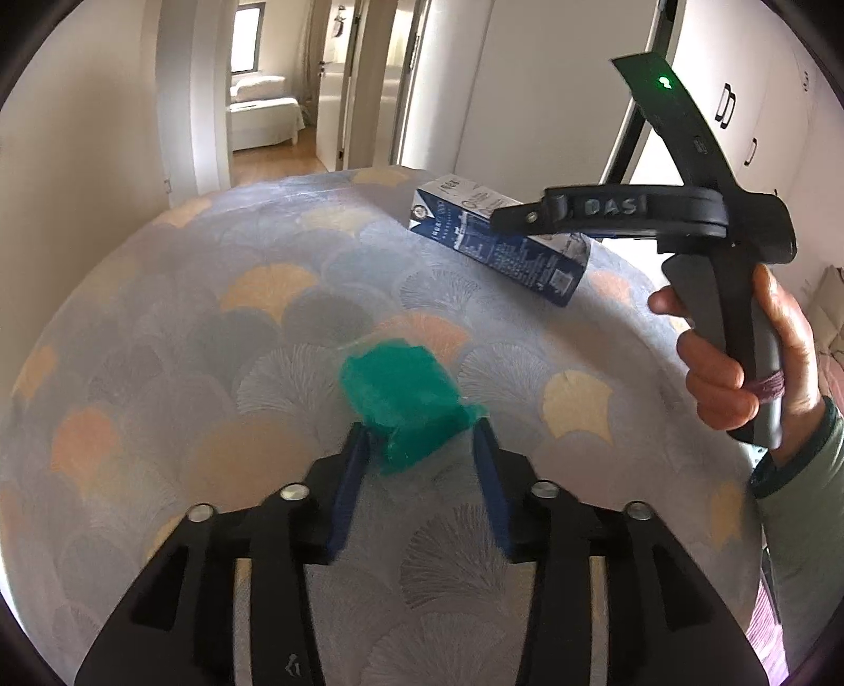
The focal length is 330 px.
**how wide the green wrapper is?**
approximately 1.5 inches

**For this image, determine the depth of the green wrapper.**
approximately 4.6 inches

